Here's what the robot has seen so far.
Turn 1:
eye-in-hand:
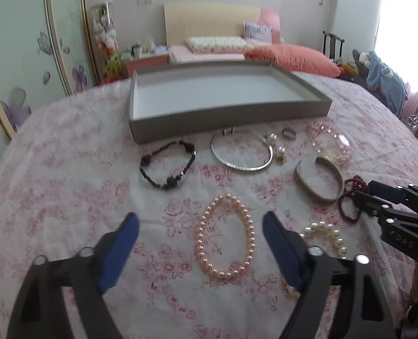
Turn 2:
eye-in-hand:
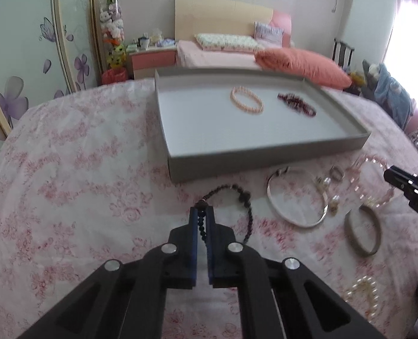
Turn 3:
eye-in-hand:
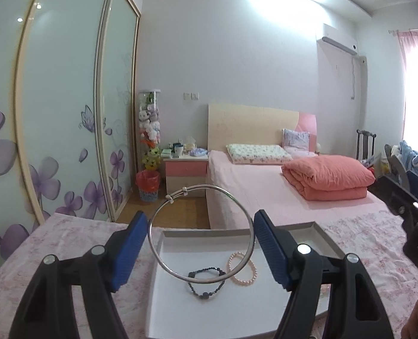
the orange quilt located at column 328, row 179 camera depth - 40.5in
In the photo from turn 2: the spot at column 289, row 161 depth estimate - 7.4in
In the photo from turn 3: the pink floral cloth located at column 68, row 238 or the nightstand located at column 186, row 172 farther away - the nightstand
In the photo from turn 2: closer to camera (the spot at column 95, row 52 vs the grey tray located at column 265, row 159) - the grey tray located at column 265, row 159
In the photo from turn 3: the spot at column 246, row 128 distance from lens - 81.5in
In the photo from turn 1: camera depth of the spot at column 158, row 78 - 12.8in
